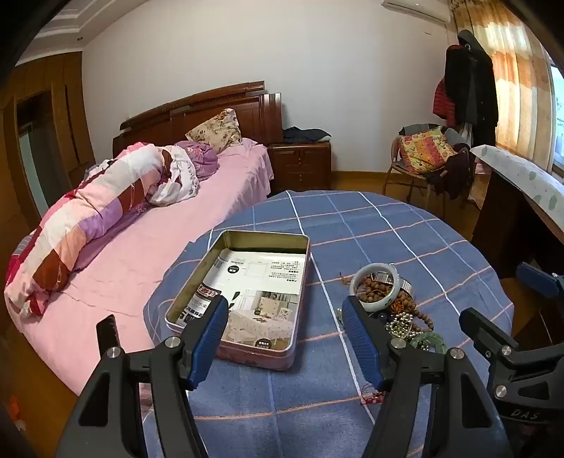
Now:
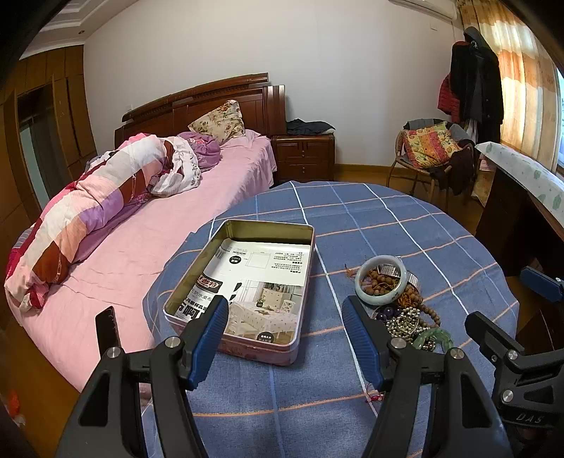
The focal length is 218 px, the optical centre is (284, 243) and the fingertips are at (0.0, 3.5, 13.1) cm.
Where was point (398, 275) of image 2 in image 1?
[391, 282]
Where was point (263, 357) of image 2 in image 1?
[261, 362]
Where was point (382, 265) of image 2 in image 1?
[376, 272]
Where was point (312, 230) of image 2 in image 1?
[307, 239]
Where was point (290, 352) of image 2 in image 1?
[287, 357]
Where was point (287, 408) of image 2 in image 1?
[284, 411]
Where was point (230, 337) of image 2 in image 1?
[230, 344]
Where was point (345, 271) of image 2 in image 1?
[340, 278]
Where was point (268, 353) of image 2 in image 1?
[266, 359]
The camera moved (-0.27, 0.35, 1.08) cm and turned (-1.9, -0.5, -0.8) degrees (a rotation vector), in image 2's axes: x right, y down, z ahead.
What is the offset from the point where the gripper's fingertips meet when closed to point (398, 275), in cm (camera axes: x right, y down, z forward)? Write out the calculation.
Match in image 1: (391, 282)
Lens distortion: too large to triangulate
Depth by eye ~ 25.6 cm
Right of the camera ~ 15.0 cm
Down from the camera ~ 4.2 cm
Offset = (right, down, depth) - fingertips = (15.0, 4.2, 25.6) - (0.0, 3.5, 13.1) = (15.0, 0.7, 12.5) cm
Is that point where the fingertips would close? no
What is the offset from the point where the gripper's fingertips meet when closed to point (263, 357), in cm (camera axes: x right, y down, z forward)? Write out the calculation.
Match in image 1: (261, 362)
Lens distortion: too large to triangulate
Depth by eye ~ 19.5 cm
Right of the camera ~ -2.1 cm
Down from the camera ~ 11.4 cm
Offset = (right, down, depth) - fingertips = (-2.1, 11.4, 19.5) - (0.0, 3.5, 13.1) = (-2.1, 7.9, 6.4) cm
Is that point where the fingertips would close? no
